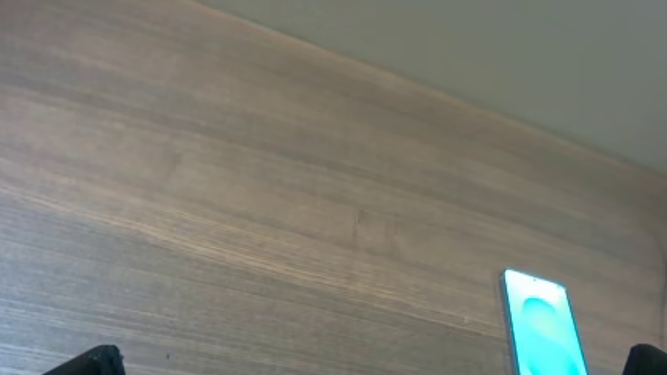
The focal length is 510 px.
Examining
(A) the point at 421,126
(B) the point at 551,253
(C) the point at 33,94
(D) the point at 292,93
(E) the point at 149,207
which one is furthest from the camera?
(A) the point at 421,126

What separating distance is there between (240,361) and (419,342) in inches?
5.38

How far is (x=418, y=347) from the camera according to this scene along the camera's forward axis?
0.382 m

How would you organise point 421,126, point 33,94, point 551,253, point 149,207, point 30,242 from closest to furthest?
point 30,242, point 149,207, point 33,94, point 551,253, point 421,126

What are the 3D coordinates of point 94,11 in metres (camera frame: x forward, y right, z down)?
(0.560, -0.251, -0.186)

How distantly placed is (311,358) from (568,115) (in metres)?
0.543

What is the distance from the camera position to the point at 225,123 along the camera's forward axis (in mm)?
498

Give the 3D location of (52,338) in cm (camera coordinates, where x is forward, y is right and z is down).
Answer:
(31.0, -16.3, 8.8)

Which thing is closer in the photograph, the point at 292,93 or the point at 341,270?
the point at 341,270

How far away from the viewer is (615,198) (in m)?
0.642

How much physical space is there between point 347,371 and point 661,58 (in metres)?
0.584

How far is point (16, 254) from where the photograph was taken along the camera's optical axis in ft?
1.113

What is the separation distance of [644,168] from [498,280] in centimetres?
44.0

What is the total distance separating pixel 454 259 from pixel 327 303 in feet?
0.465

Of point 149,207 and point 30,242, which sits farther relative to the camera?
point 149,207

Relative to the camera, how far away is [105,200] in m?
0.391

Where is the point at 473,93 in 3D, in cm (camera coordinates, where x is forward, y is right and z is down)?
(69.5, 19.5, -13.1)

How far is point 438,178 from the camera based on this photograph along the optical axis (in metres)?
0.548

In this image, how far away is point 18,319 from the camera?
0.311 meters

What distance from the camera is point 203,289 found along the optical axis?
362 millimetres

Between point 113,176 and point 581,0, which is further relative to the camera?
point 581,0

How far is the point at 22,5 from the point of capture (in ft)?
1.736

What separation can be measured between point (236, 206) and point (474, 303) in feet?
0.718
